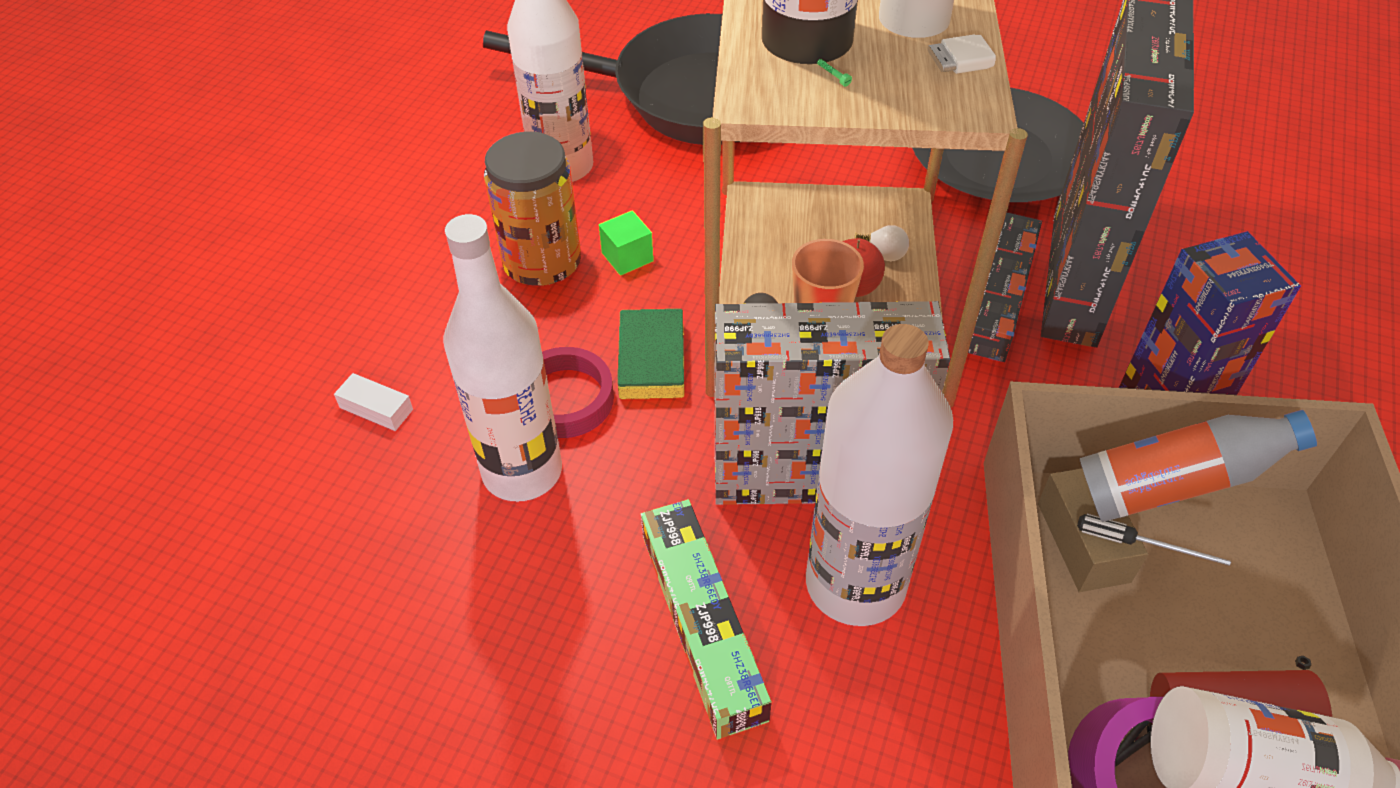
Between the spot at (830, 146) and the bottle seen at (499, 372), the one lying at greater depth is the spot at (830, 146).
The spot at (1289, 619) sits 922mm from the camera.
The camera sees the plug seen at (962, 54) at a depth of 870mm.
